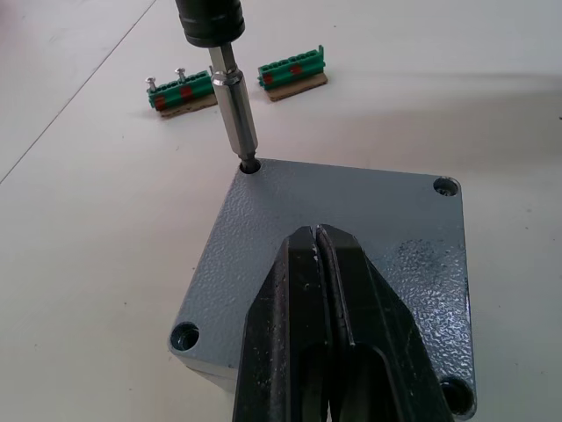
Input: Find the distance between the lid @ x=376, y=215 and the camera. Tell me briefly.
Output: Roughly 11.3 centimeters from the viewpoint.
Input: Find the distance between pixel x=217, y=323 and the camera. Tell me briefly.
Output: Roughly 9.6 centimeters from the viewpoint.
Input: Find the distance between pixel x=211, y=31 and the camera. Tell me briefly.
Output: Roughly 8.7 centimeters from the viewpoint.
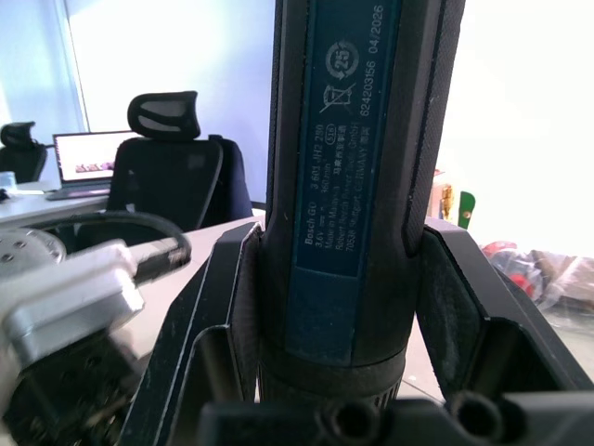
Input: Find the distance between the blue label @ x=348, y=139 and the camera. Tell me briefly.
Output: Roughly 6.8 centimeters from the viewpoint.
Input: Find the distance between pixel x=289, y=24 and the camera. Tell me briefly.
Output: Roughly 6.7 centimeters from the viewpoint.
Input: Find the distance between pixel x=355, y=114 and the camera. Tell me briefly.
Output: Roughly 6.6 centimeters from the viewpoint.
